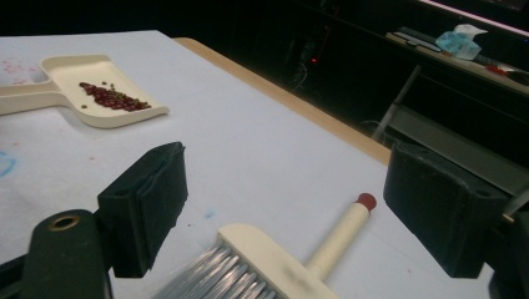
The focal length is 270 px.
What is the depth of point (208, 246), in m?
0.24
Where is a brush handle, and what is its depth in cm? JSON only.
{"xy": [320, 264], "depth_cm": 23.1}
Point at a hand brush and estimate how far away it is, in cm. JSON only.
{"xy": [247, 268], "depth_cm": 21.2}
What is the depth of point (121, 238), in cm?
6.5
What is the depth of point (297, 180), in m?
0.34
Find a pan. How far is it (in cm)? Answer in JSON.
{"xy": [90, 70], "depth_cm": 41.8}
